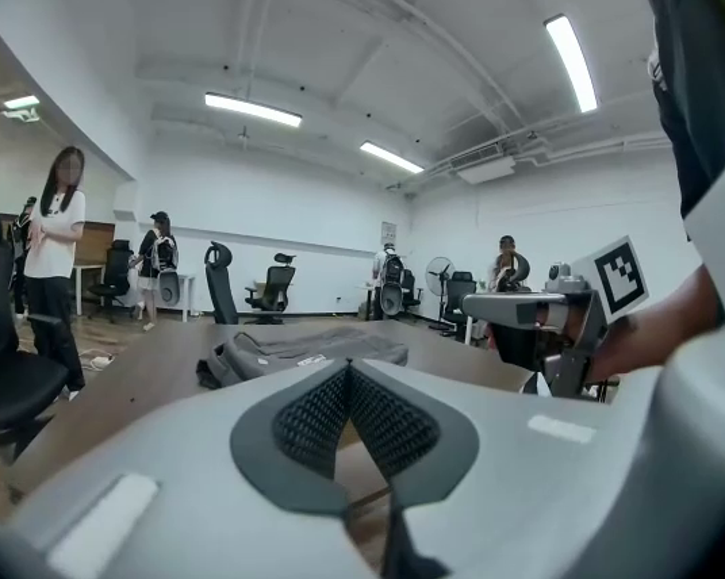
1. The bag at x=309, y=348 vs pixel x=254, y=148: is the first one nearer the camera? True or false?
True.
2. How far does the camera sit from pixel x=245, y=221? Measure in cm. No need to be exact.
295 centimetres.
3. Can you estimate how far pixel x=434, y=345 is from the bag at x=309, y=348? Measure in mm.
507 millimetres.
